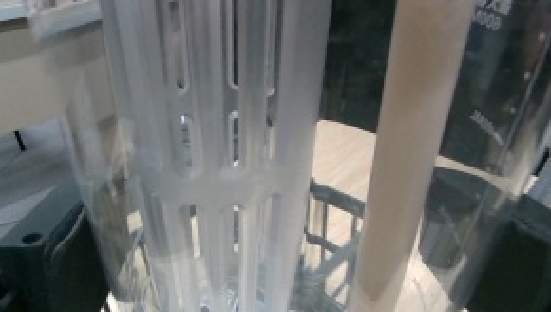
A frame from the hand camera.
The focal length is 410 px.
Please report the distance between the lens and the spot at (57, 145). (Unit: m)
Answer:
It's roughly 2.050m from the lens.
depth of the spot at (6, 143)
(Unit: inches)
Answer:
81.5in from the camera.
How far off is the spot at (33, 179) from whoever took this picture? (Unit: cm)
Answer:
About 175.9cm from the camera.
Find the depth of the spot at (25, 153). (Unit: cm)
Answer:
Roughly 197.1cm from the viewpoint.
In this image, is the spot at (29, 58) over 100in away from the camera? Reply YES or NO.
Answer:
NO.
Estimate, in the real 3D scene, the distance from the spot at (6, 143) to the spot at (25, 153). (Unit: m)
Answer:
~0.205m
